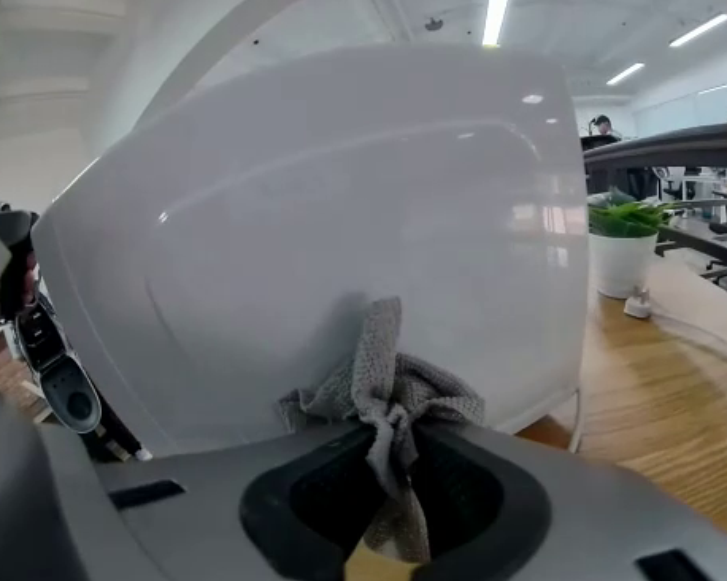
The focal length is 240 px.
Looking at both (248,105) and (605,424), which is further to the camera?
(605,424)

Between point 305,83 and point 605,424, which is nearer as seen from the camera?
point 305,83

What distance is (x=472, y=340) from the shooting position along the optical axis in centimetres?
11.6

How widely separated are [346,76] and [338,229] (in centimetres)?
7.3

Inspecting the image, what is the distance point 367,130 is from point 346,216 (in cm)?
4.1

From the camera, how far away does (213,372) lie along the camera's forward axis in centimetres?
11.4

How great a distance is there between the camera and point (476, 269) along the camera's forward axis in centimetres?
11.0

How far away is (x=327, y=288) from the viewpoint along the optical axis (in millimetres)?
109

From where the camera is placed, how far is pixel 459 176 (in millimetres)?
103

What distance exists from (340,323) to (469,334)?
0.216 ft

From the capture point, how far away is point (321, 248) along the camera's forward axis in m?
0.106

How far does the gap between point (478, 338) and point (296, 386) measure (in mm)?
97

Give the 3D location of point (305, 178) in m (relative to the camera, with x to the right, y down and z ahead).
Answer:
(-0.026, -0.049, 0.101)

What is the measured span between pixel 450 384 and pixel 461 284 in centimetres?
4.8

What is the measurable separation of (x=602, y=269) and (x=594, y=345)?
0.136m

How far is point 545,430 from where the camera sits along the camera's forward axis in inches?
5.56

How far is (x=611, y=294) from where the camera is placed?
241 mm

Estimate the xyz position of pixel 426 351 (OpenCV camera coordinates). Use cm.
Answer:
(3.1, 3.1, 11.5)

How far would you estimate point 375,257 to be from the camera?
0.107m

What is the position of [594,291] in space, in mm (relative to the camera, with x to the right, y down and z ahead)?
(367, -2, 279)
